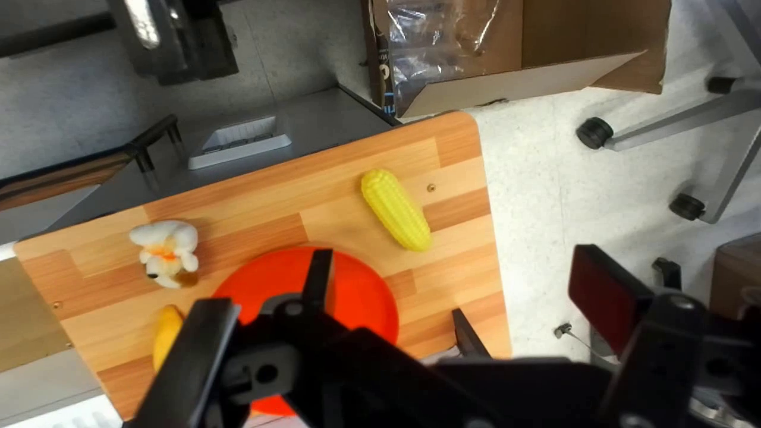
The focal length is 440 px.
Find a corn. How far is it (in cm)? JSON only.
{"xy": [400, 216], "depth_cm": 38.3}
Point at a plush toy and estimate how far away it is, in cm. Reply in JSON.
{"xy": [167, 238], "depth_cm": 33.3}
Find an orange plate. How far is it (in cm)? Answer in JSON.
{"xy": [270, 277], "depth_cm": 38.1}
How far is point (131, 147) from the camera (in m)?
0.479
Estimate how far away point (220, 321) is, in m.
0.105
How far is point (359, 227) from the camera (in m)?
0.397
